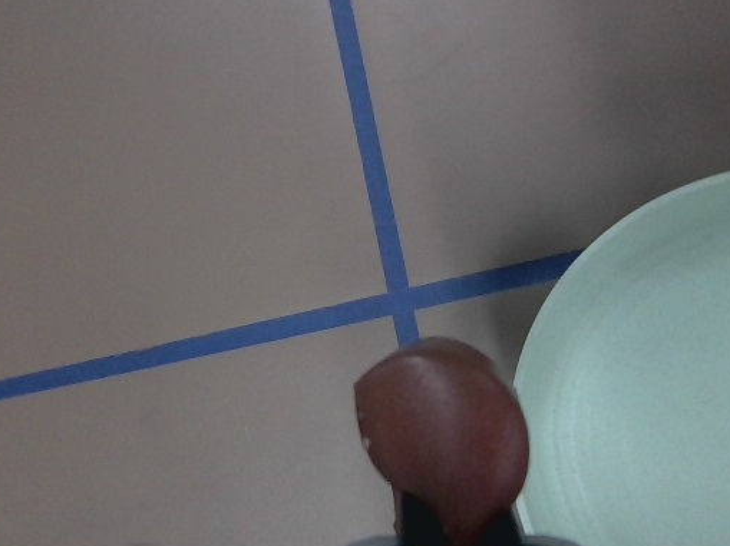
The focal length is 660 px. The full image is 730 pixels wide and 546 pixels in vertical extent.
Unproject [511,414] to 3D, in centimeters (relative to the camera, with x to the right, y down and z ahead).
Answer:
(3.3, 3.2, 14.6)

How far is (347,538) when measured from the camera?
290 millimetres

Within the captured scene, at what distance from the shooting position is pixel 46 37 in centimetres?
34.7

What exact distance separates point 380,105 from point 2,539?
0.925 feet

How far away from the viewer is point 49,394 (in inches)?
13.18

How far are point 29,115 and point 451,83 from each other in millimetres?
217

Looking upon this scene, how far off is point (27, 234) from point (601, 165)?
0.279 meters

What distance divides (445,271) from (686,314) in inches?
3.84

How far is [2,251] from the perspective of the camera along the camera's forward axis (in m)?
0.348

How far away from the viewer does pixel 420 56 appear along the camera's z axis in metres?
0.292

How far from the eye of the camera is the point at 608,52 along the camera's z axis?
27.0 centimetres

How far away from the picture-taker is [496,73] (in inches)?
11.12

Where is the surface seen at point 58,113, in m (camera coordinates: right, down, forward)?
(-0.155, -0.080, 0.343)

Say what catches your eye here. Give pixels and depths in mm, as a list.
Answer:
- reddish-brown bun (441, 434): 144 mm

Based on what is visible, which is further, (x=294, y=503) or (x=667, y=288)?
(x=294, y=503)

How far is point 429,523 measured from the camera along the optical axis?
0.131 meters

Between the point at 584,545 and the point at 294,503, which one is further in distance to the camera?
the point at 294,503

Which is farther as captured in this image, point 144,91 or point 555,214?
point 144,91
